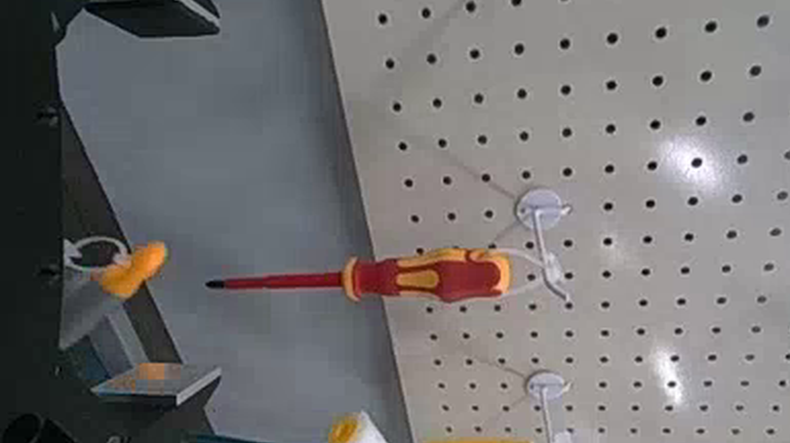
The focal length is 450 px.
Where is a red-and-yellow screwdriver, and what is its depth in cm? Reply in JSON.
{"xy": [454, 275], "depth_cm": 25.6}
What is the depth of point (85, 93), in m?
0.372
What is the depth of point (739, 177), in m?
0.304
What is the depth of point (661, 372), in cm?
38.0
